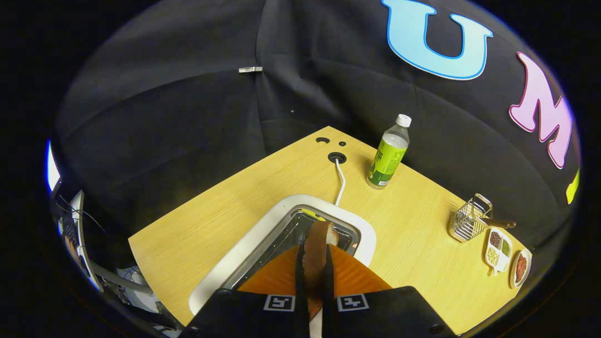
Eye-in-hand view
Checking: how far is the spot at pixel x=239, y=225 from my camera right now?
Roughly 0.339 meters.
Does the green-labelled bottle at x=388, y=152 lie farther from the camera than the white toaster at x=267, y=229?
Yes.
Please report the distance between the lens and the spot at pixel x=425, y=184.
Roughly 0.461 meters.
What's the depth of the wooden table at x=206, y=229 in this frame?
Roughly 0.322 meters.
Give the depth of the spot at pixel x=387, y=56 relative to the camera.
Roughly 0.396 meters.
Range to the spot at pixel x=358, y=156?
Roughly 0.555 meters.
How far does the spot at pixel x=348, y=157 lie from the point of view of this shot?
Roughly 0.549 meters.
